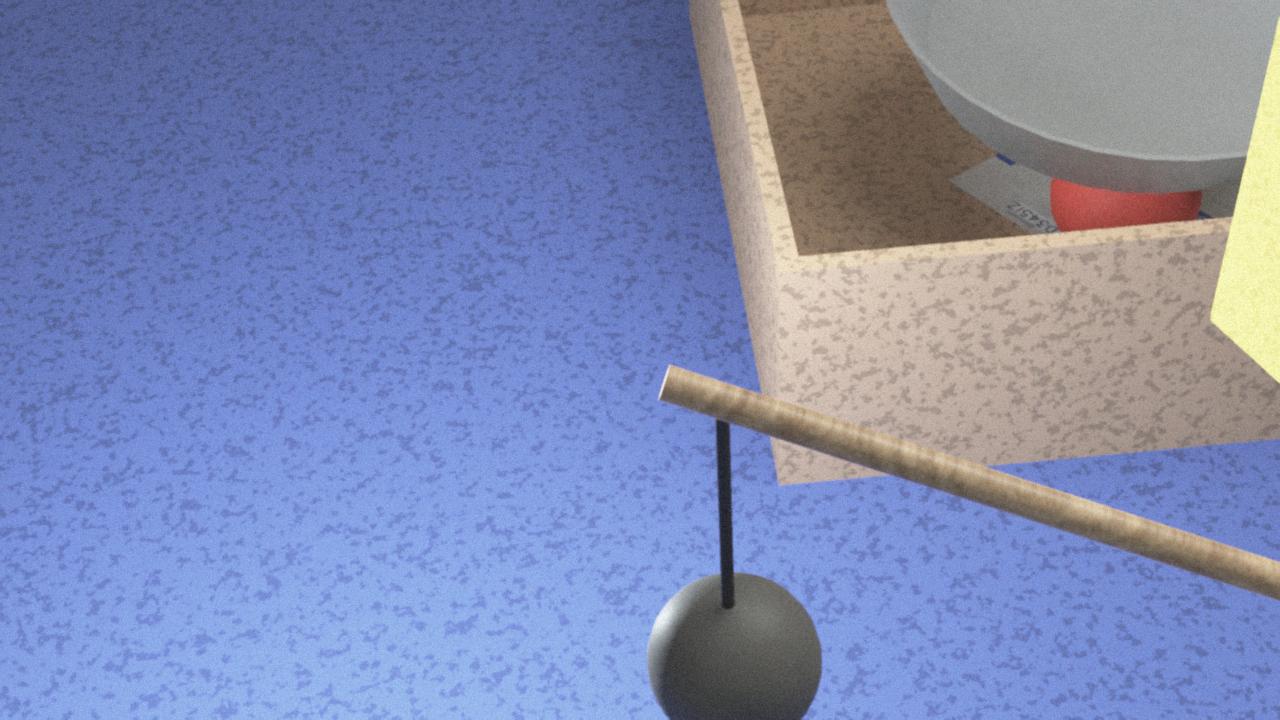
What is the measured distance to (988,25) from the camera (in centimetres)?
82.2

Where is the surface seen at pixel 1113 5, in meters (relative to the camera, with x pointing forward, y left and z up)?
(0.829, -0.237, 0.177)

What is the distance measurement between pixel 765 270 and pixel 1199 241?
174mm

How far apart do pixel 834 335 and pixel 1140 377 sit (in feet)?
0.45

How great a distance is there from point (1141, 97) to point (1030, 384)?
17.9 centimetres

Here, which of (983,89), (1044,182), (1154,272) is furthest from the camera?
(1044,182)

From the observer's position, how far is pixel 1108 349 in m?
0.69

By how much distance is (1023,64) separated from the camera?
804 millimetres

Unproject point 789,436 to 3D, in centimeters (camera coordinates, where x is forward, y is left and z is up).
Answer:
(22.7, -2.0, -1.0)

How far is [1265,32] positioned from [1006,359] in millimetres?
258

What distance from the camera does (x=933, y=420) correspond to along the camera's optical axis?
0.71 m

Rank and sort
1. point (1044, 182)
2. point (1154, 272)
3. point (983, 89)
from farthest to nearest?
point (1044, 182) → point (983, 89) → point (1154, 272)

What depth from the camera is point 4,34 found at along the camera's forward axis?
1054 millimetres

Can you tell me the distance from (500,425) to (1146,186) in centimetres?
31.1

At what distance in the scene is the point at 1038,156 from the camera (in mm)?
743

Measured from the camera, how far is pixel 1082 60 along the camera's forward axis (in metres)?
0.80

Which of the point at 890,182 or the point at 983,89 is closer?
the point at 983,89

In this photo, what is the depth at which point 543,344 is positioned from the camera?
0.80 metres

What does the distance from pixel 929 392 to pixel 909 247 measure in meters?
0.07

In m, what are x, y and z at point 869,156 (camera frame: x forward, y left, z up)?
(0.899, -0.124, 0.110)

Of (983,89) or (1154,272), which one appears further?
(983,89)

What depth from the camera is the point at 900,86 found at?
948 millimetres

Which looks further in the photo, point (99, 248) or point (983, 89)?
point (99, 248)
